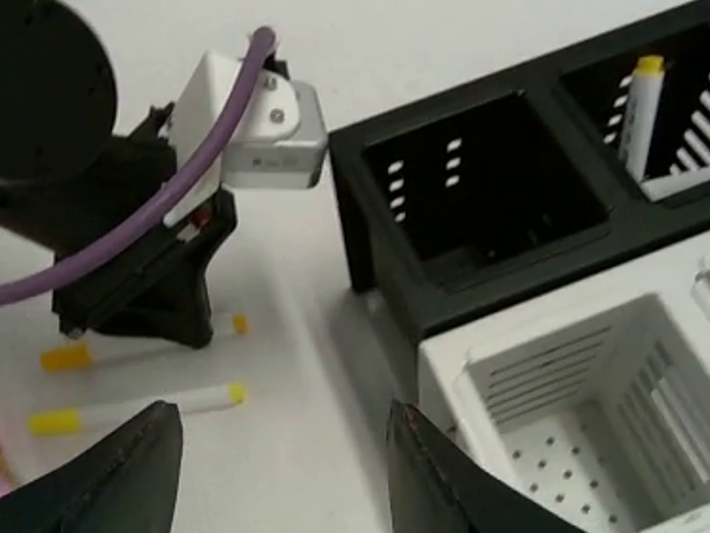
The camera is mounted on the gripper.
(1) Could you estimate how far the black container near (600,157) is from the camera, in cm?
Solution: 30.8cm.
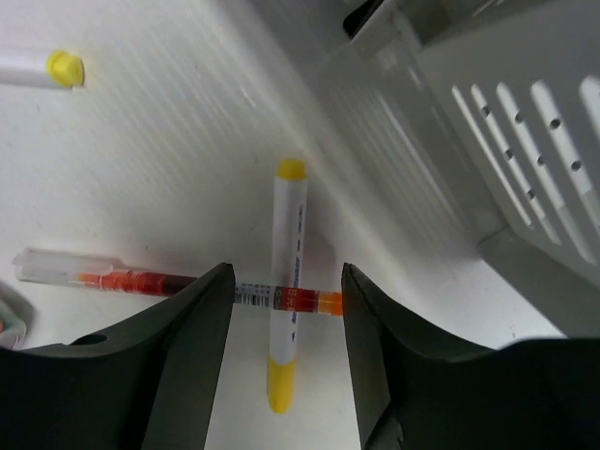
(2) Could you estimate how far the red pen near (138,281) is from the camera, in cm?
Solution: 16.5cm.
